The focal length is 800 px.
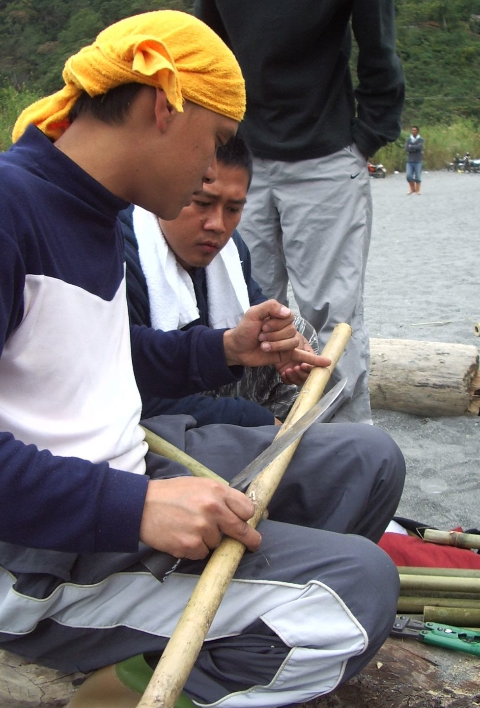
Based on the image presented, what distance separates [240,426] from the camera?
2.46m

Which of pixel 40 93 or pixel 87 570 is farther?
pixel 40 93

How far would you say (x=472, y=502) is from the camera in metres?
3.32

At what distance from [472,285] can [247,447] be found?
20.1 ft

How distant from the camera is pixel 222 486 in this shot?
1551 millimetres

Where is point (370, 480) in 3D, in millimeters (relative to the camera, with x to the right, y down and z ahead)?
(330, 322, 2034)

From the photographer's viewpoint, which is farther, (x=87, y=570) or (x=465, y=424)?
(x=465, y=424)

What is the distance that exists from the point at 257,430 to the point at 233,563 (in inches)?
30.3

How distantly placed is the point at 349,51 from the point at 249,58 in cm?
47

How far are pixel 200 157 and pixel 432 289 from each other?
635cm

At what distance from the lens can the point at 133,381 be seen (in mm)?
1890

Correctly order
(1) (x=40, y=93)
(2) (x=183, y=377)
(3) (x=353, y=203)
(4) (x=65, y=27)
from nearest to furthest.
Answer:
1. (2) (x=183, y=377)
2. (3) (x=353, y=203)
3. (1) (x=40, y=93)
4. (4) (x=65, y=27)

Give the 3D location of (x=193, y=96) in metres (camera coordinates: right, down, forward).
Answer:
(-0.09, -0.52, 1.64)

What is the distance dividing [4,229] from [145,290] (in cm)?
108

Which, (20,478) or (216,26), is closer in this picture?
(20,478)

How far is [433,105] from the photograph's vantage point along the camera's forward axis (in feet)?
154

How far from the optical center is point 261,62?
3623 mm

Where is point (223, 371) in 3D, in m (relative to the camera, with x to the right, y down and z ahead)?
(-0.05, 0.05, 2.29)

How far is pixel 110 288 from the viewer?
1778 mm

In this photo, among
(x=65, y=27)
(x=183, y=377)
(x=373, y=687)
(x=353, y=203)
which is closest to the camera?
(x=373, y=687)

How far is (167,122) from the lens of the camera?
1629 mm

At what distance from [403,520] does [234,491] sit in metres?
1.34

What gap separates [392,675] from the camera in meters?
1.95
